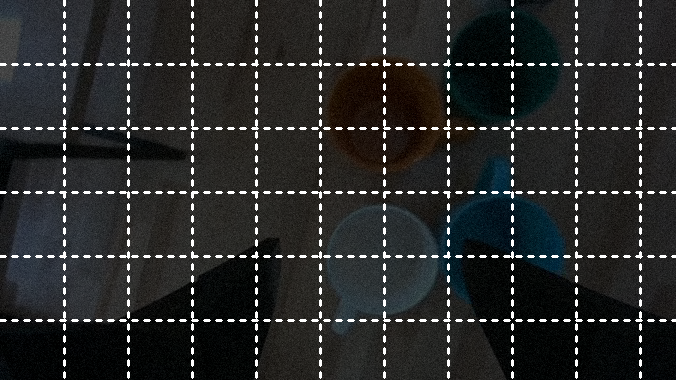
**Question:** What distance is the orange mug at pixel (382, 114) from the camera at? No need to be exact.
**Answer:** Approx. 343 millimeters.

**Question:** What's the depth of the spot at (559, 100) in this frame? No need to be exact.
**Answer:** Approx. 332 millimeters.

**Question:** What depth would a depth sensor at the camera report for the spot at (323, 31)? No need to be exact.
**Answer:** Approx. 353 millimeters.

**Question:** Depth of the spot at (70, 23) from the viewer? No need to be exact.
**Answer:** Approx. 223 millimeters.

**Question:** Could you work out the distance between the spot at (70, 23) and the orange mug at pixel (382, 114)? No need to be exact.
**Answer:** Approx. 253 millimeters.

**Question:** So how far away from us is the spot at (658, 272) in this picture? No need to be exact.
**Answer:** Approx. 328 millimeters.

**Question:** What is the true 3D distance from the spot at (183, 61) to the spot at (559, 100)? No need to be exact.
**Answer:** Approx. 390 millimeters.

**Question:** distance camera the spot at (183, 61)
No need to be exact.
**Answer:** Approx. 368 millimeters.

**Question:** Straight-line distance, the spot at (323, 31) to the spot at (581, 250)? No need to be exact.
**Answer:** Approx. 341 millimeters.

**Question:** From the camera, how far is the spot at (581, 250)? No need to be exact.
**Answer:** Approx. 335 millimeters.

